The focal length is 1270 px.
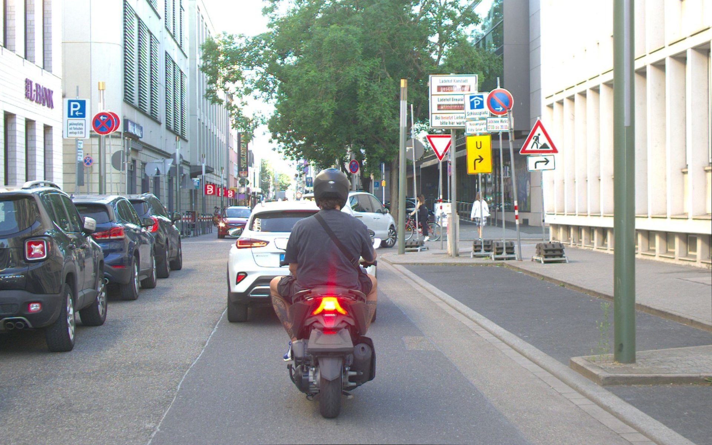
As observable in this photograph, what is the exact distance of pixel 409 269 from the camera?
27.5 meters

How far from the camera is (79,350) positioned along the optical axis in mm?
12504

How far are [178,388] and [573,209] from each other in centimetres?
2492

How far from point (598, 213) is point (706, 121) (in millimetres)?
9127

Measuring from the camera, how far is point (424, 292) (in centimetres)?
2145

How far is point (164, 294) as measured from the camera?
67.0ft

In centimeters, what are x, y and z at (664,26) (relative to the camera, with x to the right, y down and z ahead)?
(608, -372, 2484)

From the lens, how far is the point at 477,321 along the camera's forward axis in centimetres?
1631

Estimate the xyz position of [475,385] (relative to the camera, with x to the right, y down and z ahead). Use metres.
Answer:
(1.04, 1.41, 10.83)

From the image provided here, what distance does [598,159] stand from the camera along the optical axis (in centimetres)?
3148

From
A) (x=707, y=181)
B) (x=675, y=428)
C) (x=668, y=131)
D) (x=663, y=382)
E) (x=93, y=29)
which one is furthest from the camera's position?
(x=93, y=29)

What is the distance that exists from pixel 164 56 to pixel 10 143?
3348 cm

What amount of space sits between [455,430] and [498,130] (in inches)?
782

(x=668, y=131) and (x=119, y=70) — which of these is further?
(x=119, y=70)

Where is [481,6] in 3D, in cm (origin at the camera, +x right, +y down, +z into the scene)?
(551, -905, 5477)

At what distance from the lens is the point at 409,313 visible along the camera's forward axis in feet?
56.7

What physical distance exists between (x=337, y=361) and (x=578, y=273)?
15266mm

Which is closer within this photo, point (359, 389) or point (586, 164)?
point (359, 389)

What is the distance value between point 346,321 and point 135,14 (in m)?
45.1

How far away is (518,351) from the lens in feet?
43.4

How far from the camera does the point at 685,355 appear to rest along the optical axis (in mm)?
11503

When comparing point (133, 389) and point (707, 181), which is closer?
point (133, 389)

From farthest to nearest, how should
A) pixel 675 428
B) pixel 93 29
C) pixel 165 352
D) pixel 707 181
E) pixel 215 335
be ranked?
1. pixel 93 29
2. pixel 707 181
3. pixel 215 335
4. pixel 165 352
5. pixel 675 428
